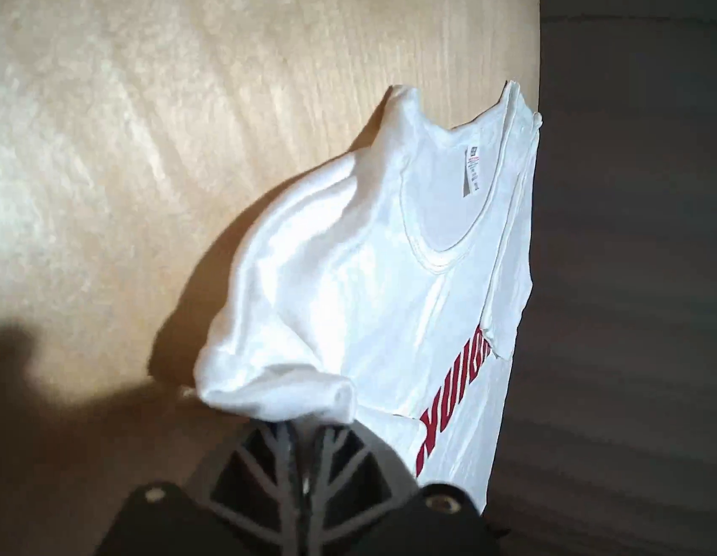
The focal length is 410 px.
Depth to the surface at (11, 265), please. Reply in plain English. From where the picture was taken, the surface at (11, 265) is about 59 millimetres away.
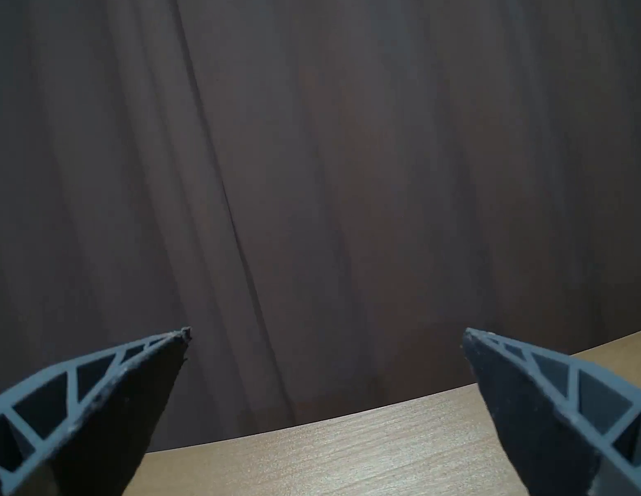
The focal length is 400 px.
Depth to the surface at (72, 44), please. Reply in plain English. From where the picture was taken, the surface at (72, 44) is about 725 millimetres away.
